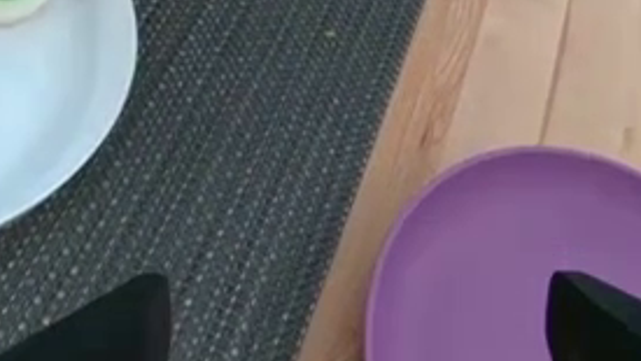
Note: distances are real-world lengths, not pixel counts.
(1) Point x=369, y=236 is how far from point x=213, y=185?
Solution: 2.6 in
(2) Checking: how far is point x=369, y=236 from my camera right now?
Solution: 12.3 in
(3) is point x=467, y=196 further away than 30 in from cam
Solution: no
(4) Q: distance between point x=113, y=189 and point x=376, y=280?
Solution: 4.2 in
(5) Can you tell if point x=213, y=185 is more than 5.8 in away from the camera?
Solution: yes
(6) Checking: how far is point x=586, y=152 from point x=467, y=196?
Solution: 2.5 in
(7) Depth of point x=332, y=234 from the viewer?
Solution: 12.1 in
